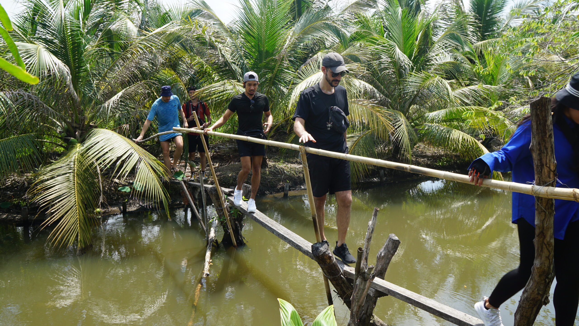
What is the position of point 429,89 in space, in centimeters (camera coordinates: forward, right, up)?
(920, 351, 184)

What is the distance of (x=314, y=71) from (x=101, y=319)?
6200mm

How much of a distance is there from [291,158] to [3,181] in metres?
6.51

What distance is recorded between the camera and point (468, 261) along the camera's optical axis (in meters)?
5.02

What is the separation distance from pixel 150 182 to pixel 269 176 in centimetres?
419

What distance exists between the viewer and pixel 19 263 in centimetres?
518

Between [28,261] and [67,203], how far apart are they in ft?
3.53

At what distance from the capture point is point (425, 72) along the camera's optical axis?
377 inches

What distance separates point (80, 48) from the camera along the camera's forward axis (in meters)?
6.27

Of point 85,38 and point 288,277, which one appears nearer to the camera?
point 288,277

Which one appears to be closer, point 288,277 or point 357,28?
point 288,277

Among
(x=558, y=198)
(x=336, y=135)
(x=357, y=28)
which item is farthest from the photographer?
(x=357, y=28)

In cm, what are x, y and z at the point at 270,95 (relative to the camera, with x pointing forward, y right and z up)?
(856, -44, 156)

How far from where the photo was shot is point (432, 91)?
920 centimetres

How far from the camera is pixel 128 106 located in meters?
7.52

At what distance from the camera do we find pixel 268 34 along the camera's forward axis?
8039 mm

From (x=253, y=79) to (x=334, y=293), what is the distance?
2.81m

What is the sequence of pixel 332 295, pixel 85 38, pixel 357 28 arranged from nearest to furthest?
1. pixel 332 295
2. pixel 85 38
3. pixel 357 28

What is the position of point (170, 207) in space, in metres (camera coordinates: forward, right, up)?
(7.94, -2.58, -0.95)

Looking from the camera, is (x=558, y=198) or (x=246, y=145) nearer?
(x=558, y=198)

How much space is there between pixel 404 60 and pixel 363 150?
257 cm

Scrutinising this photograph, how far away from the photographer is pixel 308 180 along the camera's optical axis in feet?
10.5

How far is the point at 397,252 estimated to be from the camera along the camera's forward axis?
5375 millimetres
